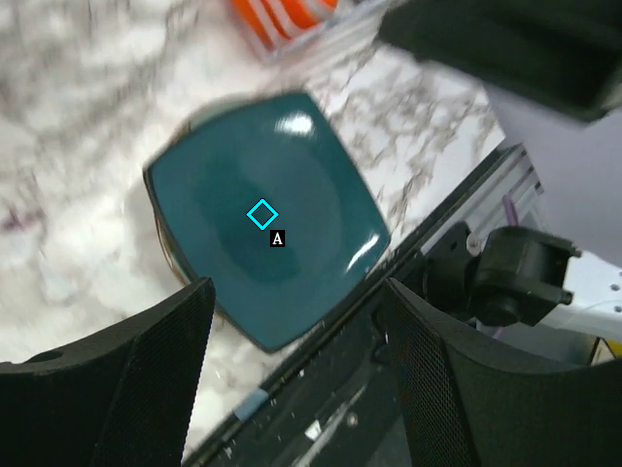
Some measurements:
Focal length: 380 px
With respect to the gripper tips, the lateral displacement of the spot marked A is 0.04 m to the left.
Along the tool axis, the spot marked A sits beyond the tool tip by 0.13 m.
